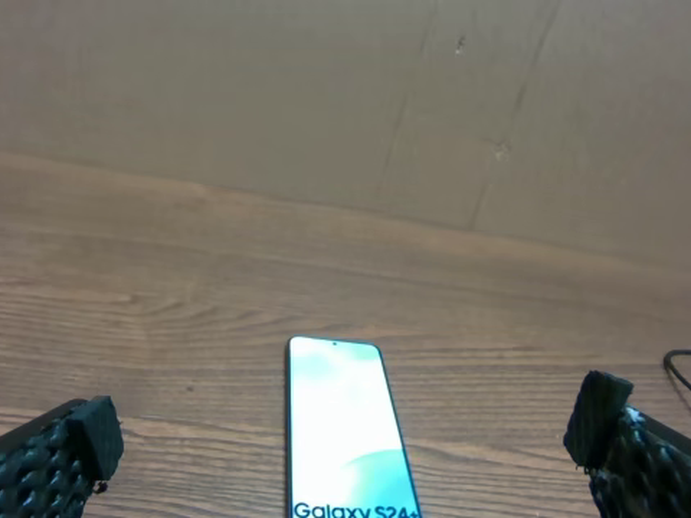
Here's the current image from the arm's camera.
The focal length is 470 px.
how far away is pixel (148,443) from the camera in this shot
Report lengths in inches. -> 10 inches.
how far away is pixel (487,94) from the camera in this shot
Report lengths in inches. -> 23 inches.
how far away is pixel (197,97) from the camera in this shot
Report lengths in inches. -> 21 inches.
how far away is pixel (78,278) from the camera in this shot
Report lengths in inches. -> 15 inches.
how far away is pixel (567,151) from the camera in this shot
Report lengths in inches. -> 25 inches.
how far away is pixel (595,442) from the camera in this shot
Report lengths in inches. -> 4 inches.
